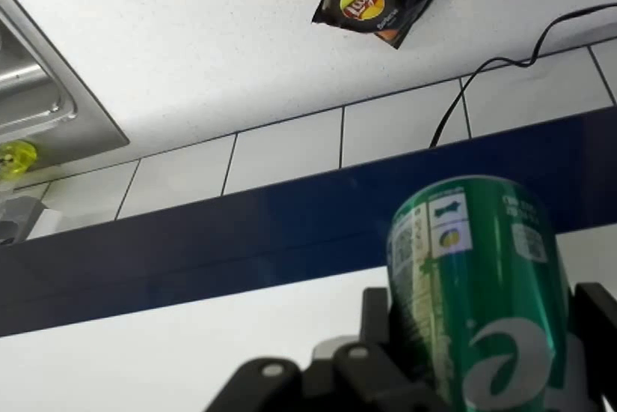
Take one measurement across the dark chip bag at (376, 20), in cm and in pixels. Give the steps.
Physical size ~ 14.9 cm
Endpoints: (312, 20), (415, 20)
Size in pixels = 415 - 312 = 103 px
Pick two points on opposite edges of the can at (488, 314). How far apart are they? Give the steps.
Physical size ~ 4.8 cm
Endpoints: (401, 338), (569, 292)
Size in pixels = sqrt((569 - 401)**2 + (338 - 292)**2) = 174 px
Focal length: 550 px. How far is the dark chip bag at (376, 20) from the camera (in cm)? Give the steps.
Distance = focal length * physical size / size in pixels = 550 * 14.9 / 103 = 79.6 cm
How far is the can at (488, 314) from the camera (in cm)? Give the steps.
Distance = focal length * physical size / size in pixels = 550 * 4.8 / 174 = 15.2 cm
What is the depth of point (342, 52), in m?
0.864
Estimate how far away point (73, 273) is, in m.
0.301
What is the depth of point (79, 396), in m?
0.331
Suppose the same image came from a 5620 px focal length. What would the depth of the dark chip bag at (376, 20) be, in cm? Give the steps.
Distance = focal length * physical size / size in pixels = 5620 * 14.9 / 103 = 813.0 cm
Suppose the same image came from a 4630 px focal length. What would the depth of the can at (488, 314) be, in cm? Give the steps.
Distance = focal length * physical size / size in pixels = 4630 * 4.8 / 174 = 127.7 cm
